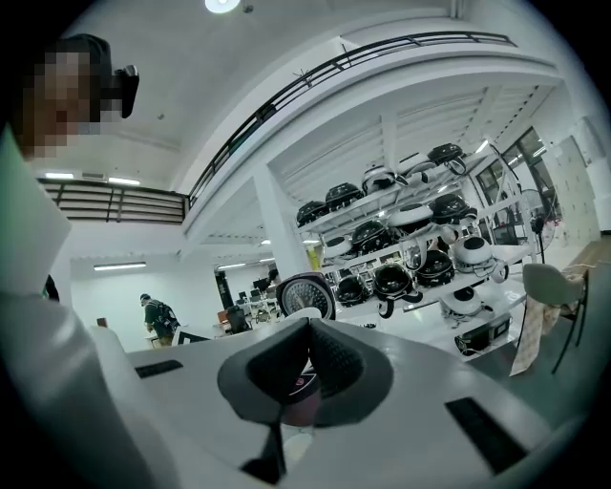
(1) What's the depth to point x=203, y=302?
Solution: Approximately 3.43 m.
(2) What distance separates point x=443, y=234 from the camera?
Solution: Approximately 0.78 m.
(3) Is point x=414, y=148 in excess of 1 m from the lens?
Solution: Yes.
(4) Depth estimate for point x=389, y=168, please.
Solution: Approximately 1.01 m.
(5) Is point x=303, y=141 less than 0.57 m out from the lens?
Solution: No.
